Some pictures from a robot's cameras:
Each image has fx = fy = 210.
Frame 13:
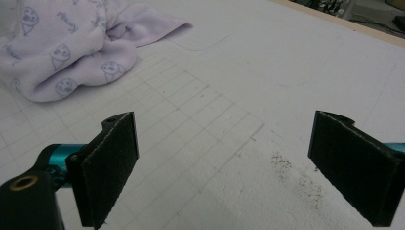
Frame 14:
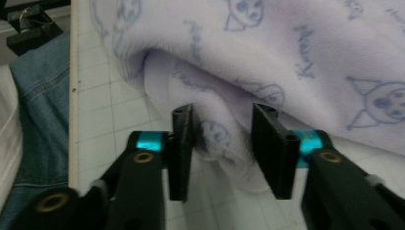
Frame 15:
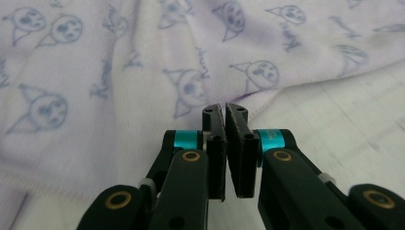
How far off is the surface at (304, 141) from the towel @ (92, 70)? 0.141 metres
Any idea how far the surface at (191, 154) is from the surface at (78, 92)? 0.102 metres
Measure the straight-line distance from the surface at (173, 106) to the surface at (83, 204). 0.068 metres
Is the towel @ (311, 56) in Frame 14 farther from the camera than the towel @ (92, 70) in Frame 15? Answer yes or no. no
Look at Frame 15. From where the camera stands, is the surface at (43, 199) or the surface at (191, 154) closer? the surface at (191, 154)
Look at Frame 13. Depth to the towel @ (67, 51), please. 0.211 metres
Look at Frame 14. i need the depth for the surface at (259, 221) 0.105 metres
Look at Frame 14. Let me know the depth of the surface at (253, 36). 0.100 metres
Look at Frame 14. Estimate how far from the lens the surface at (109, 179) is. 0.067 metres
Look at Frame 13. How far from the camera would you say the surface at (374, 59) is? 0.288 metres
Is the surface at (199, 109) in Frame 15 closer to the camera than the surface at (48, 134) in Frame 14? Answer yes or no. yes
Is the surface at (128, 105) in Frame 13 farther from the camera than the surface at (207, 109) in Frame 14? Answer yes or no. yes
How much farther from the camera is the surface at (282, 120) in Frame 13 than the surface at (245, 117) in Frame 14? 0.110 metres
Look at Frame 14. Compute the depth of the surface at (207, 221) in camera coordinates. 0.107 metres
